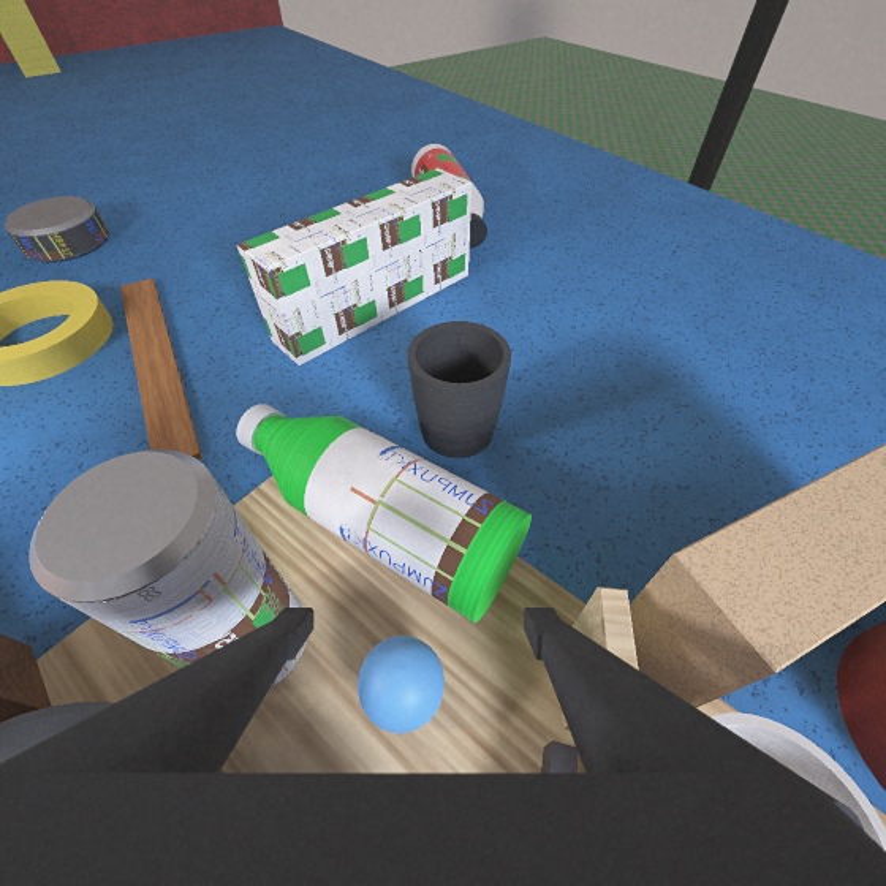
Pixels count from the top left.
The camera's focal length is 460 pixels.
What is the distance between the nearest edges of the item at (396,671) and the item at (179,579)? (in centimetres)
3.5
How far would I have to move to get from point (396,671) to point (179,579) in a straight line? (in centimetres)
10.2
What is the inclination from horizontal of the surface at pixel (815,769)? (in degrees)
89
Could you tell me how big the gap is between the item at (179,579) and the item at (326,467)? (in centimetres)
3.5
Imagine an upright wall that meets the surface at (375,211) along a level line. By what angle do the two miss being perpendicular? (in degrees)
1
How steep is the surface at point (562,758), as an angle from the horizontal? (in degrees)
0
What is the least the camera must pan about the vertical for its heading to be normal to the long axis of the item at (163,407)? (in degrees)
61
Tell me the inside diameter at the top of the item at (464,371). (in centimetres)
5.4
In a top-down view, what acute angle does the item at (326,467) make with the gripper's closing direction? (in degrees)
33
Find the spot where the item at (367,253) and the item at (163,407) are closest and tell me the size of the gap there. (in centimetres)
7.8
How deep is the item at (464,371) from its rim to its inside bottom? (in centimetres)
7.0
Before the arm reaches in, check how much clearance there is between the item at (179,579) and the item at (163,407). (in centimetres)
11.6
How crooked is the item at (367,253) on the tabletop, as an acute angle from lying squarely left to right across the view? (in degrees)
43
